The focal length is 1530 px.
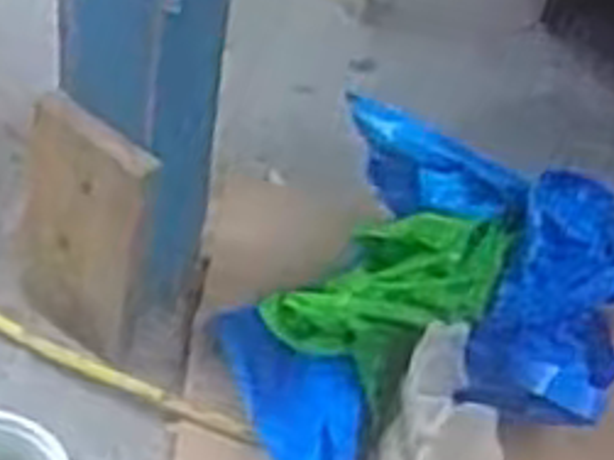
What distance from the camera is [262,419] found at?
0.840m

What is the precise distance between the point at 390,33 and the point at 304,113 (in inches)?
4.92

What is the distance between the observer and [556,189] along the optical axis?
3.049 ft

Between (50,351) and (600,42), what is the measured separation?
0.543 meters

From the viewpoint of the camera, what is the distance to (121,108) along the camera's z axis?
860 mm

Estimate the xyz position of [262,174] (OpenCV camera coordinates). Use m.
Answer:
(-0.030, -0.037, 1.027)

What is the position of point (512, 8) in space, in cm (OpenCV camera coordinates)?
(16.4, -17.7, 124.7)

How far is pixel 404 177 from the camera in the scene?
37.41 inches

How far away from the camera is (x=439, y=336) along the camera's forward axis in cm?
84.6

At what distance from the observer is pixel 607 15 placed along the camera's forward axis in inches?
49.41

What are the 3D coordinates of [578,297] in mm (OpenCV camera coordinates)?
(158, 39, 907)

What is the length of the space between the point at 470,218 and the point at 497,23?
38.0 centimetres

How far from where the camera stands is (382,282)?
83.1cm

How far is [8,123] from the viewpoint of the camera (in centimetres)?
105.5

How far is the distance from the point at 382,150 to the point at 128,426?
0.800ft

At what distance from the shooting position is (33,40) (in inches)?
44.26

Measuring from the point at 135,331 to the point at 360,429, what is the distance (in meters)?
0.144
